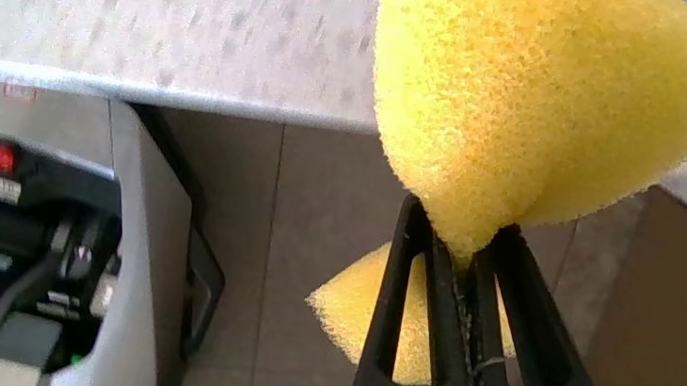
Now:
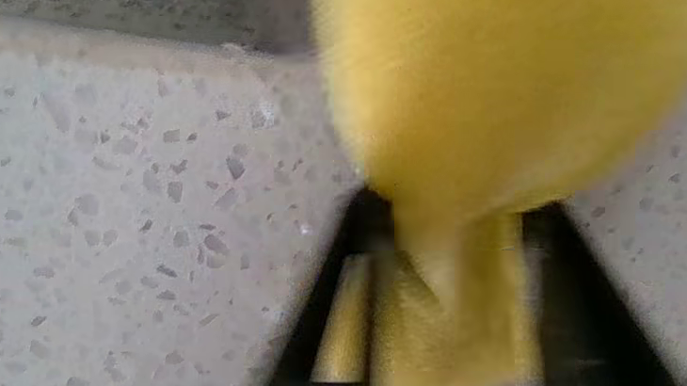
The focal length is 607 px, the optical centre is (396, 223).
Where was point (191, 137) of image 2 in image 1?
out of view
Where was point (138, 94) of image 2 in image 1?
out of view
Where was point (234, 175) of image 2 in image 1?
out of view
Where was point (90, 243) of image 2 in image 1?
out of view
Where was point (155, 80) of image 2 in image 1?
out of view
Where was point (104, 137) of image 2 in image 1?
out of view
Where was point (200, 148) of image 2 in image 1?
out of view
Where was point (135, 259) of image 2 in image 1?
out of view
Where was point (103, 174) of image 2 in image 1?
out of view
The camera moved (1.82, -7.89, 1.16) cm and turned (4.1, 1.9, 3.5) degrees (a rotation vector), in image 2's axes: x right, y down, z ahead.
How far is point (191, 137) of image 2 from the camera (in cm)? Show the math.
Match in image 1: out of view, so can't triangulate
Depth ≈ 11.5 cm
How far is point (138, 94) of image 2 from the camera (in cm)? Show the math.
Match in image 1: out of view, so can't triangulate
Depth ≈ 11.1 cm
